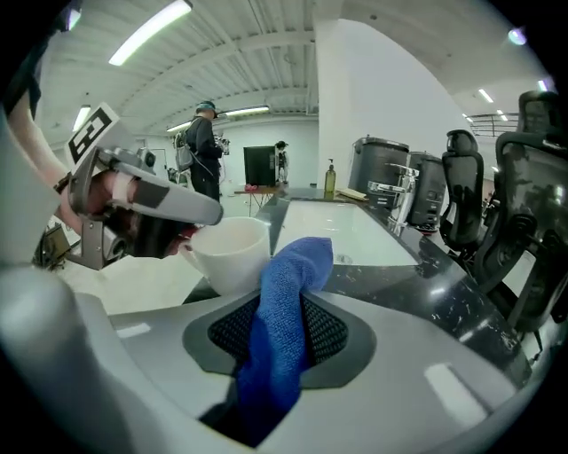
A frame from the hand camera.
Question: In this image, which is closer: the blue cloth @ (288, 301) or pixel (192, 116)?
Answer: the blue cloth @ (288, 301)

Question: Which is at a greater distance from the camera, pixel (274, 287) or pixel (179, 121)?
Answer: pixel (179, 121)

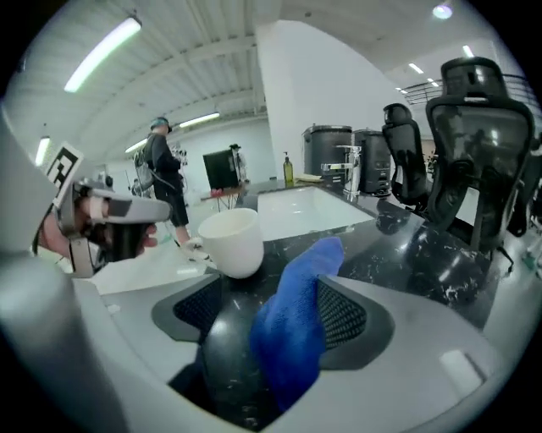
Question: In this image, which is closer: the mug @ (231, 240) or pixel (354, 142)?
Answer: the mug @ (231, 240)

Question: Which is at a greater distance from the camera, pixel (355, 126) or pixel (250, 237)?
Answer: pixel (355, 126)

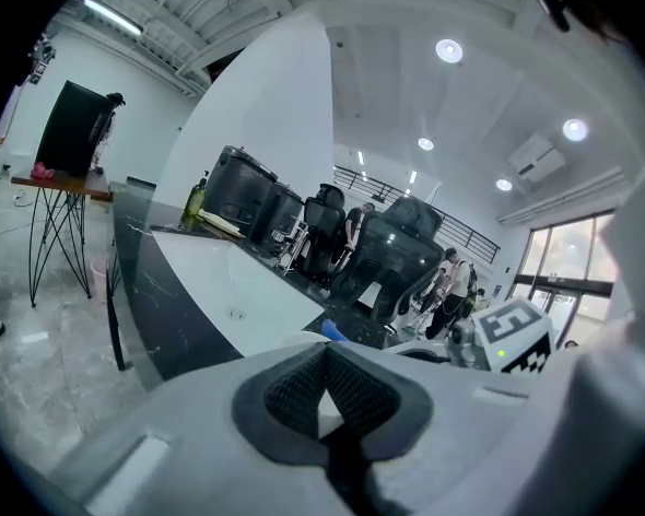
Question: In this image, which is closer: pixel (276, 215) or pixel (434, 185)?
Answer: pixel (276, 215)

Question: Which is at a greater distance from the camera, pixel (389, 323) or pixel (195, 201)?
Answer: pixel (389, 323)

